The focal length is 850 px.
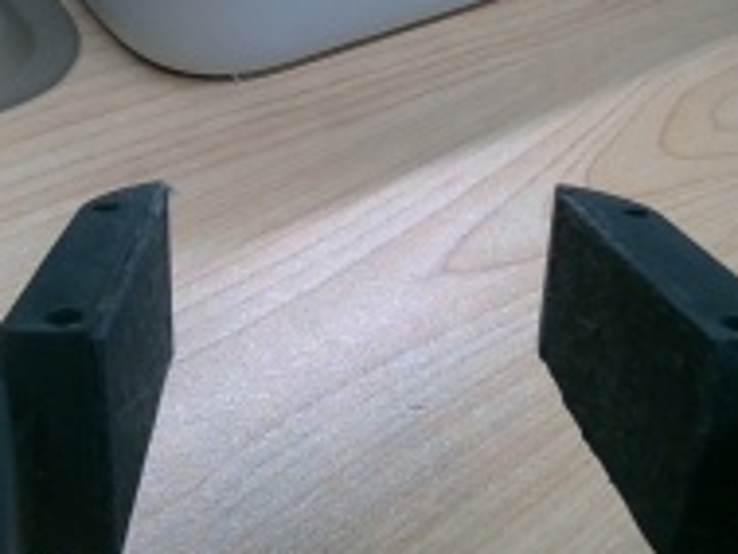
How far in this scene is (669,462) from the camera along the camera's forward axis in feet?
0.262

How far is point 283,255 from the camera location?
17.0 cm

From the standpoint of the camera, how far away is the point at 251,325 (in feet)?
0.518

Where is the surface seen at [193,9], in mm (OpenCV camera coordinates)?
(-39, -59, 180)

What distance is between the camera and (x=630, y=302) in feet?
0.284

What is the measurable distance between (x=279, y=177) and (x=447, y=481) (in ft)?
0.243

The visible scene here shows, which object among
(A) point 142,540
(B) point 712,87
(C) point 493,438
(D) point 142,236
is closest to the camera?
(D) point 142,236

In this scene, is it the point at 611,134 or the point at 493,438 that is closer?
the point at 493,438

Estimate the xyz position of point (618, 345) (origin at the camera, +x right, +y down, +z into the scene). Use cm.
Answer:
(2.5, 0.7, 8.9)

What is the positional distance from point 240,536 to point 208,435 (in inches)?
0.70

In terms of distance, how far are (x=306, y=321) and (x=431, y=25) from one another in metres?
0.110

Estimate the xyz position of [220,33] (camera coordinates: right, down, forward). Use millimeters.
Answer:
(-34, -55, 186)

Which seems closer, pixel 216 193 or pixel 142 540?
pixel 142 540

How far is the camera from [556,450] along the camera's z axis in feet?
0.507

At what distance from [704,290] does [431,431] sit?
0.078 meters

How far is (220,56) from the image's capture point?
192mm

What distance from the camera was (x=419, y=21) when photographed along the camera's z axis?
232 mm

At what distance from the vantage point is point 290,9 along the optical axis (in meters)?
0.191

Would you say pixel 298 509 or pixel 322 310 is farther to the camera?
pixel 322 310

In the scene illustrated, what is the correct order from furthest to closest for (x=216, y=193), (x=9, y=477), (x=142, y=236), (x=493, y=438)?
1. (x=216, y=193)
2. (x=493, y=438)
3. (x=142, y=236)
4. (x=9, y=477)

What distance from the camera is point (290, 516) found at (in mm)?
137

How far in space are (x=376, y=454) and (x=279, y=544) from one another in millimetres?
23

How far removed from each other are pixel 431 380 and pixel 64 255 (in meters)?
0.090
